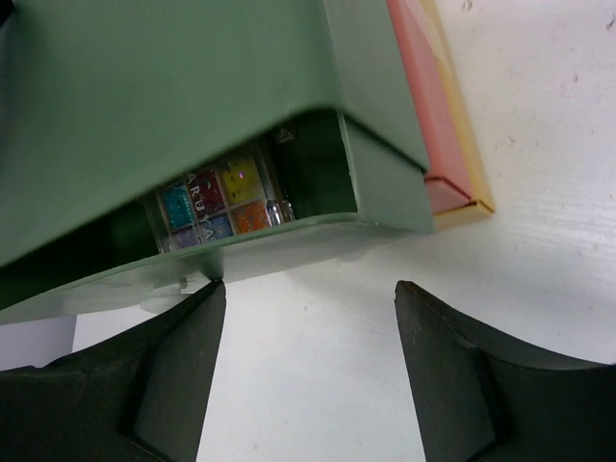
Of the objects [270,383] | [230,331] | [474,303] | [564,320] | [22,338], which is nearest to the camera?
[564,320]

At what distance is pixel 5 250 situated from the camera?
135mm

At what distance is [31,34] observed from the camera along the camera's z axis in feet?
0.456

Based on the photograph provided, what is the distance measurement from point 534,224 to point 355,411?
7.43 inches

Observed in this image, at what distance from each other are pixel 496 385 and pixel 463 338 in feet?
0.063

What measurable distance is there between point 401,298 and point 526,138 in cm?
17.3

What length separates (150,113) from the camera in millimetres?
96

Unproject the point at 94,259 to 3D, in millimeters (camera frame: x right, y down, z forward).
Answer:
(-110, 13, 190)

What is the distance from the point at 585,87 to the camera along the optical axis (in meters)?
0.227

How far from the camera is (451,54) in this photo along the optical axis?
0.271 m

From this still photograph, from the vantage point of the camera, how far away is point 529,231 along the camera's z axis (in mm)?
238

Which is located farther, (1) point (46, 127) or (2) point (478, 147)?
(2) point (478, 147)

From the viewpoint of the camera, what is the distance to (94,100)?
11.3 cm

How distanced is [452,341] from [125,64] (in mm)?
113

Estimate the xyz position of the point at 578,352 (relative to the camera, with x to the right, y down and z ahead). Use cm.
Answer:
(15.7, 7.0, 22.0)

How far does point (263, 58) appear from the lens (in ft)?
0.236

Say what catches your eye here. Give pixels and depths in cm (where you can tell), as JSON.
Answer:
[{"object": "pink-orange drawer", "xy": [428, 125]}, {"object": "multicolour palette", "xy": [212, 200], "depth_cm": 14.5}, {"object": "small clear bottle", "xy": [277, 210]}]

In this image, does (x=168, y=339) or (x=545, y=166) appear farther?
(x=545, y=166)
